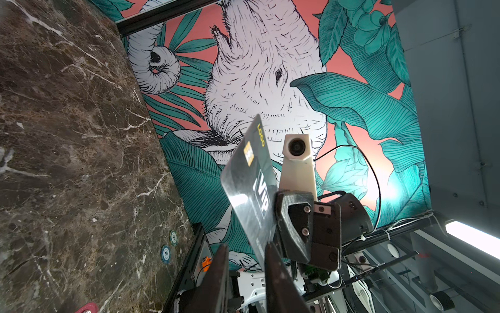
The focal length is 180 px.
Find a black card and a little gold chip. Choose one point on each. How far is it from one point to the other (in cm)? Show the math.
Black card: pixel (251, 187), depth ≈ 9.9 cm
Little gold chip: pixel (248, 156), depth ≈ 9.5 cm
Gap across the image ≈ 1.6 cm
Depth gap = 9.9 − 9.5 = 0.4 cm
Distance = √(gap across the image² + depth gap²) = √(1.6² + 0.4²) = 1.6 cm
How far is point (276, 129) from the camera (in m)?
0.673
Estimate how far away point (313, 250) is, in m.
0.177
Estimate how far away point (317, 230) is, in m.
0.194
